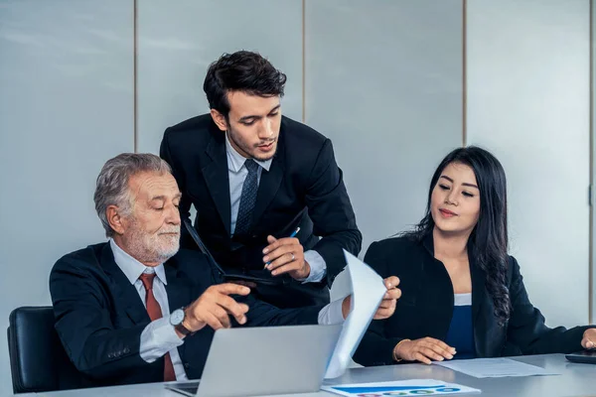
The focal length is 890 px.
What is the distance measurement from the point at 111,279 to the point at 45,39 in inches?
84.3

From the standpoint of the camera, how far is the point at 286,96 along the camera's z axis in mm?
4824

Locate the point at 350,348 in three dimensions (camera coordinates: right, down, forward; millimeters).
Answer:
(127, 366, 2172)

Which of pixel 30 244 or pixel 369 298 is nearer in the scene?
pixel 369 298

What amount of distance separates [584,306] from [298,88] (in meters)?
2.24

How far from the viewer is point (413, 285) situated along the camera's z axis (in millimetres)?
3236

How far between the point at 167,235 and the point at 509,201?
310cm

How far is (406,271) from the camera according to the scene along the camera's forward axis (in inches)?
128

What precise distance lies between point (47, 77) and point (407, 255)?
6.94 feet

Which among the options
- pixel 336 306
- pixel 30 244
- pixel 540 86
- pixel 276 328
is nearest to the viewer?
pixel 276 328

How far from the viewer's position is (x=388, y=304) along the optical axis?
7.83 ft

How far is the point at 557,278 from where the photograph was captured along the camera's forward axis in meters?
5.41

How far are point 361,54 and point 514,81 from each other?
3.28 ft

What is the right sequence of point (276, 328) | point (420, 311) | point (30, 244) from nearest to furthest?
point (276, 328)
point (420, 311)
point (30, 244)

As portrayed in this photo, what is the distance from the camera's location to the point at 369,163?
16.5 ft

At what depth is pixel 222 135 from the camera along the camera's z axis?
329 cm

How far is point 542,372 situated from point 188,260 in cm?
112

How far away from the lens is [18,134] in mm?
4340

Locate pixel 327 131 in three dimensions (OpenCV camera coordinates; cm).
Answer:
(16, -37, 493)

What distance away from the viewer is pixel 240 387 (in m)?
1.92

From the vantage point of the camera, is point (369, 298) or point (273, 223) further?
point (273, 223)

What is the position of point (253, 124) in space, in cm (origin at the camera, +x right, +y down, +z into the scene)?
(-15, -25, 302)
